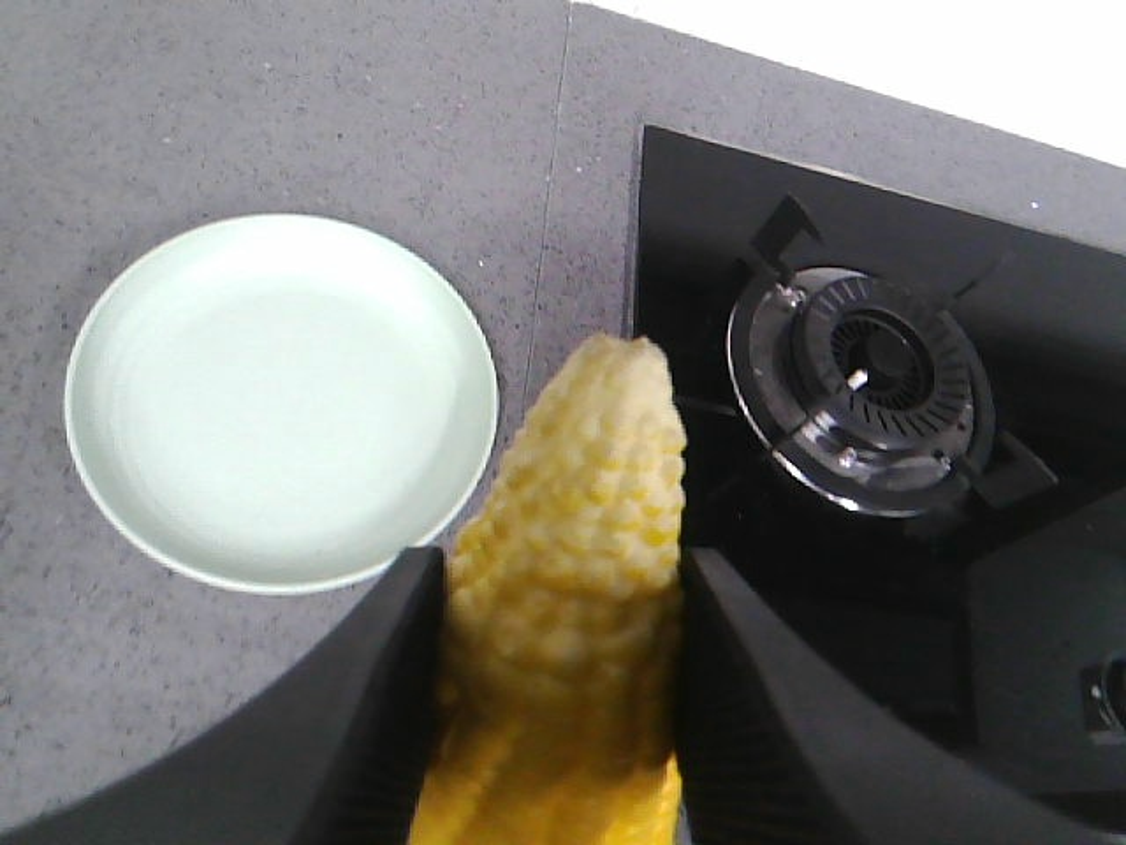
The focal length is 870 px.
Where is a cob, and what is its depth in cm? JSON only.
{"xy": [560, 638], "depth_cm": 10.1}
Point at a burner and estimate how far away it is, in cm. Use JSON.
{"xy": [862, 388], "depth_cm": 50.9}
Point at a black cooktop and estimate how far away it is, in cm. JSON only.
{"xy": [975, 611], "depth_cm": 49.5}
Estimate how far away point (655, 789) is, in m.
0.110
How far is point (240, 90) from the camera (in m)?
0.521
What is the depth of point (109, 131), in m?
0.484
